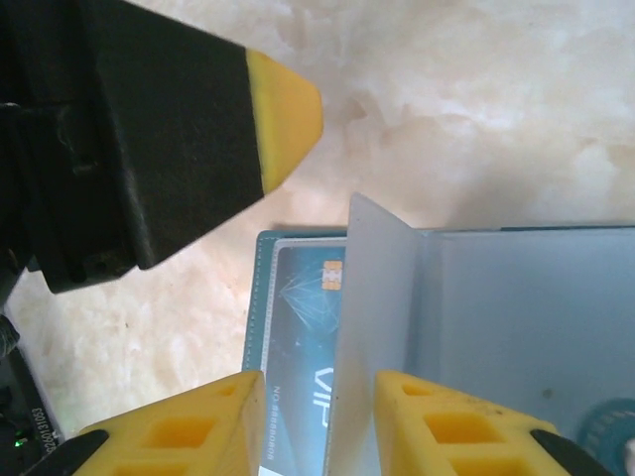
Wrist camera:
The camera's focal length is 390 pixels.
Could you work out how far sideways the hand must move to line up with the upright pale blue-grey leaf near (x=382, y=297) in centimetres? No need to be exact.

2 right

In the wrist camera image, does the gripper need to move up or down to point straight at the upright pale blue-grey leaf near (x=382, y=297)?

up

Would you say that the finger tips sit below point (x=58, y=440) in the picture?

No.

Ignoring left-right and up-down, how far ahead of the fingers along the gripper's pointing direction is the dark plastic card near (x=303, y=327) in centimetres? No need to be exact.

5

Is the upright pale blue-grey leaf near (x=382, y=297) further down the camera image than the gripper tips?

No.

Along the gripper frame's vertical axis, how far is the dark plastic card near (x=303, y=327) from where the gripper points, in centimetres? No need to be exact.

2 down

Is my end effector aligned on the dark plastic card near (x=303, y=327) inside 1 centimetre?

No.

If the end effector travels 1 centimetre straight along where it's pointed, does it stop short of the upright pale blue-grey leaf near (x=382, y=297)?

Yes.

